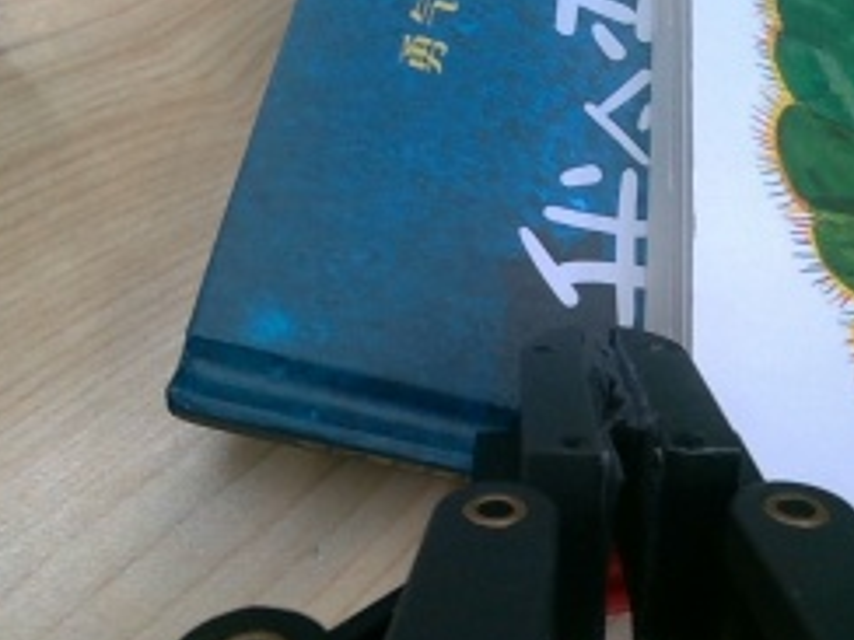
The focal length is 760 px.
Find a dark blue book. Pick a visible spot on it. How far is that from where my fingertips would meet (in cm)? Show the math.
Where the fingertips would meet: at (589, 394), depth ≈ 11.2 cm
Dark blue book: at (432, 232), depth ≈ 11.8 cm
Ahead = object depth - fingertip depth = 11.8 - 11.2 = 0.6 cm
Right of the fingertips ≈ -2.4 cm
Down from the fingertips ≈ -2.5 cm
Distance = sqrt(ahead^2 + right^2 + down^2) = sqrt(0.6^2 + (-2.4)^2 + (-2.5)^2) = 3.5 cm
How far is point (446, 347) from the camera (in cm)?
11.3
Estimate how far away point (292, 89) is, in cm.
11.9
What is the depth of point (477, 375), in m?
0.113
